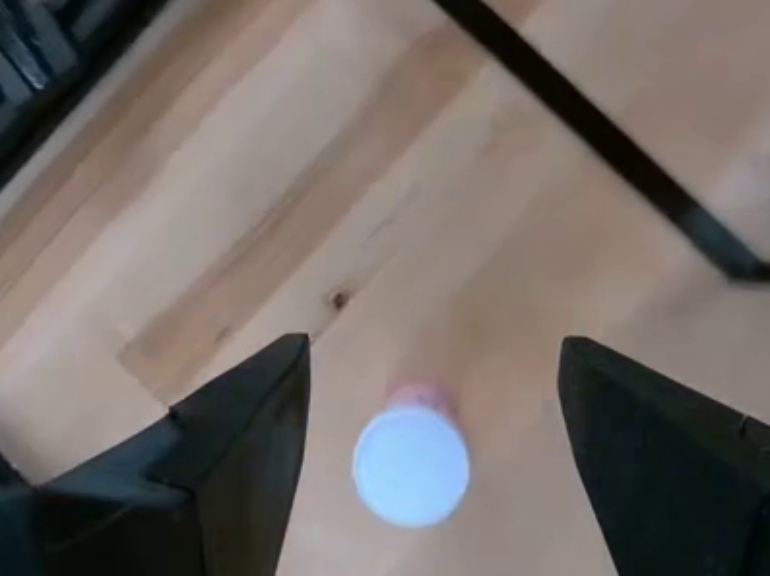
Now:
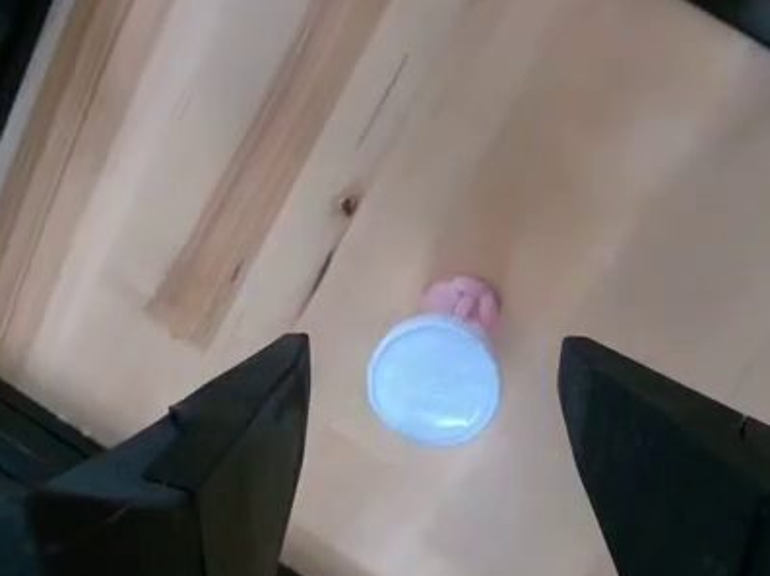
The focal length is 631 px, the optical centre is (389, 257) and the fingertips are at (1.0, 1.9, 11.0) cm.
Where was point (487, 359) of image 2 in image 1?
[460, 445]
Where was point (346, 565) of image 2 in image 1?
out of view
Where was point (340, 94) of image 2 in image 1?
[354, 204]
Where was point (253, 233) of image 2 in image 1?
[245, 305]
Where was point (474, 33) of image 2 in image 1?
[478, 182]
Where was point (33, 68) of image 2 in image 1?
[75, 117]
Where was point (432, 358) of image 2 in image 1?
[411, 441]
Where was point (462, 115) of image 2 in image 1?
[454, 246]
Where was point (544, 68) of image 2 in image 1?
[528, 223]
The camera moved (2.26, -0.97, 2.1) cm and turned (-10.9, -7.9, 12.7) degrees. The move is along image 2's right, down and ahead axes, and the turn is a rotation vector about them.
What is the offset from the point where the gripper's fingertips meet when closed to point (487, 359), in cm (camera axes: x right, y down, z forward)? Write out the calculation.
Same point in image 1: (460, 445)
Lens distortion: small
Corrected for the turn = (460, 445) rotated by (10.9, 7.9, -12.7) degrees = (572, 295)
Disparity in x = 572 − 487 = 85 px
Pixels from centre = 572 − 389 = 183 px
Depth = (focal length × move right − pixels from centre × move ahead) ÷ disparity = (631 × 2.26 − 183 × 2.1) ÷ 85 = (1426.06 − 384.3) ÷ 85 = 1041.76 ÷ 85 = 12.3 cm
Right of the camera = (x − centre x) × depth ÷ focal length = (487 − 389) × 12.3 ÷ 631 = 1.9 cm
Down from the camera = (y − centre y) × depth ÷ focal length = (359 − 257) × 12.3 ÷ 631 = 2.0 cm
From the fingertips = (right, down, depth) − fingertips = (1.9, 2.0, 12.3) − (1.0, 1.9, 11.0) = (0.9, 0.1, 1.3) cm
Would the fingertips close on that exact spot? maybe
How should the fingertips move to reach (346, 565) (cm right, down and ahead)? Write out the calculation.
Same point in image 1: out of view, so can't triangulate
Estimated depth ≈ 20.4 cm
Right of the camera = (x − centre x) × depth ÷ focal length = (346 − 389) × 20.4 ÷ 631 = -1.4 cm
Down from the camera = (y − centre y) × depth ÷ focal length = (565 − 257) × 20.4 ÷ 631 = 10.0 cm
From the fingertips = (right, down, depth) − fingertips = (-1.4, 10.0, 20.4) − (1.0, 1.9, 11.0) = (-2.4, 8.1, 9.4) cm
Would the fingertips close on that exact spot? no
